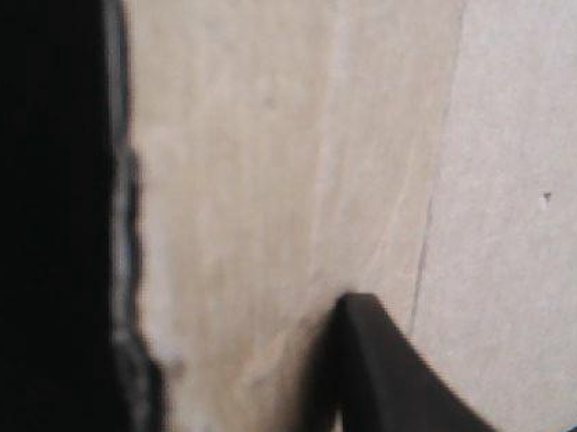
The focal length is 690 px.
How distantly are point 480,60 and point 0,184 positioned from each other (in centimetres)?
9.0

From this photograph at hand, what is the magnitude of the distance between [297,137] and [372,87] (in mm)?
21

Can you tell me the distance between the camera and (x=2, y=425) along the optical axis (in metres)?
0.10

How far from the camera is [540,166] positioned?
6.20 inches

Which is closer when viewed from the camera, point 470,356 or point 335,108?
point 335,108

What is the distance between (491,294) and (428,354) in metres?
0.02

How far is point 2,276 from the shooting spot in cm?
9.1

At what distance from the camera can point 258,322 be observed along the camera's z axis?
100 millimetres

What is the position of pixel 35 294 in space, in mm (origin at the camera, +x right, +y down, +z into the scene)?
(-34, 11, 95)

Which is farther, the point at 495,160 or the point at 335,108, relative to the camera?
the point at 495,160

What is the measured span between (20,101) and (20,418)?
0.05m

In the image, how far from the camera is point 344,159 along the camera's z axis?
112 mm

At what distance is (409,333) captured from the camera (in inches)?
6.05

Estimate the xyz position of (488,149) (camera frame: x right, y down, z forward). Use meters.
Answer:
(0.042, -0.014, 0.145)

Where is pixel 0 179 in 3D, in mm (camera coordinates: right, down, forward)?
(-36, -5, 86)

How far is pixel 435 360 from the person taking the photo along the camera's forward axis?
16.4cm

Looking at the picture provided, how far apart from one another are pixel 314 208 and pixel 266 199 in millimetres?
13

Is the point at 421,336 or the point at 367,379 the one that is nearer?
the point at 367,379

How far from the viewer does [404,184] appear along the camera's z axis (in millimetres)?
131

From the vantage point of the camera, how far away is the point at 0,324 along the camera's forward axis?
94 millimetres

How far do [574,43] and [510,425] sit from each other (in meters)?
0.11
